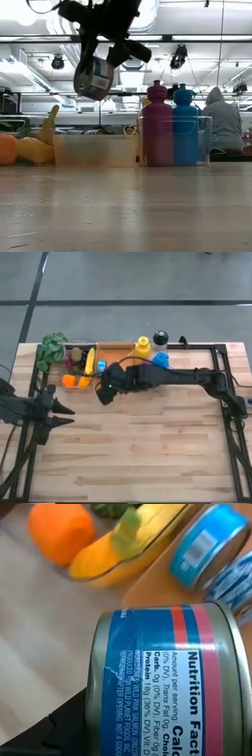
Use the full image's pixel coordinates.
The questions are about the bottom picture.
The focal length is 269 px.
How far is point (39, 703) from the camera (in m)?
0.303
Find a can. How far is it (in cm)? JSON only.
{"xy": [170, 706], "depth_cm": 7.0}
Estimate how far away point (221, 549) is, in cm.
23.0
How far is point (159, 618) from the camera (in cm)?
8.5
